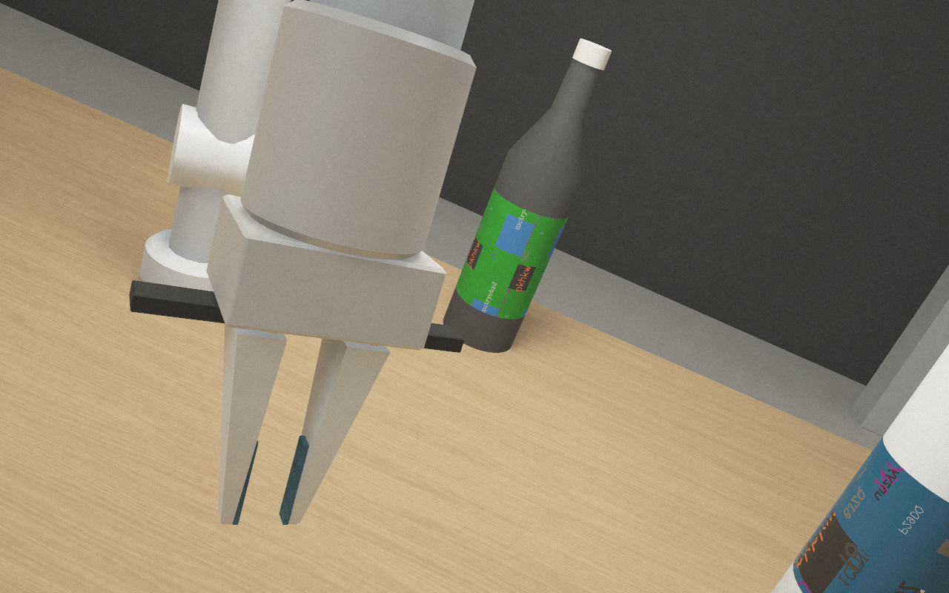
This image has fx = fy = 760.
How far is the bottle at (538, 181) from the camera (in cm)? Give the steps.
Physical size ~ 30.1 cm
Opposite edges: (469, 345), (597, 45)
Apparent size = sqrt((597 - 469)**2 + (345 - 45)**2) = 326 px
Depth = focal length * physical size / apparent size = 760 * 30.1 / 326 = 70.2 cm
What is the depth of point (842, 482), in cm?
77.1
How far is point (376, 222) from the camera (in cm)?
22.8
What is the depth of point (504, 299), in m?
0.722
